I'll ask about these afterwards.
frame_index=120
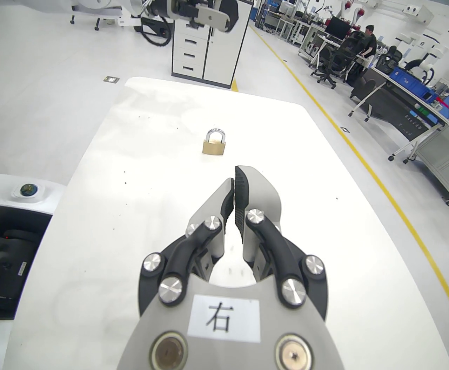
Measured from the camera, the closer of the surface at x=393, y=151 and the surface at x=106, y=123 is the surface at x=106, y=123.
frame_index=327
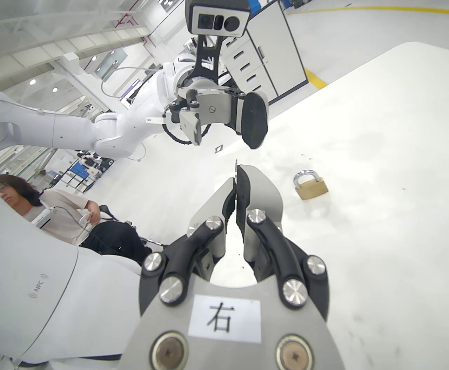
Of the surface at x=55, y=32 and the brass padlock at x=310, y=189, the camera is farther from the surface at x=55, y=32.
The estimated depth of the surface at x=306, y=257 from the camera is 70 mm.
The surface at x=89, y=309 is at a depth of 271 mm.
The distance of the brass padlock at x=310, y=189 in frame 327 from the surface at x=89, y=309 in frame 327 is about 439 mm.
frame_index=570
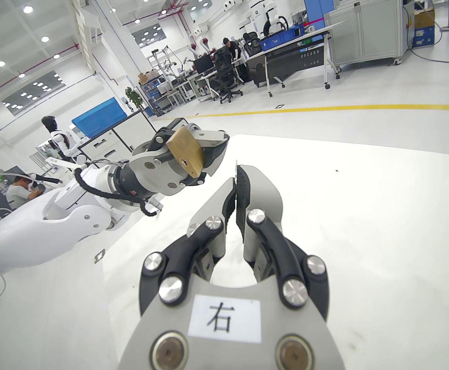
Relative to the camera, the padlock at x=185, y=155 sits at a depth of 162 mm.
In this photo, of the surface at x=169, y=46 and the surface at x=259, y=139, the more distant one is the surface at x=169, y=46.
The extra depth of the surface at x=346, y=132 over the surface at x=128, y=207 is 1296 mm.
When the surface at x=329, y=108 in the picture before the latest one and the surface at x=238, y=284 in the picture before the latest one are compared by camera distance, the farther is the surface at x=329, y=108 in the picture before the latest one.
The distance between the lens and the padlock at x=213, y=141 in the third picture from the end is 335 mm.
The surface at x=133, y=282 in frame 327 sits 363 mm from the camera.
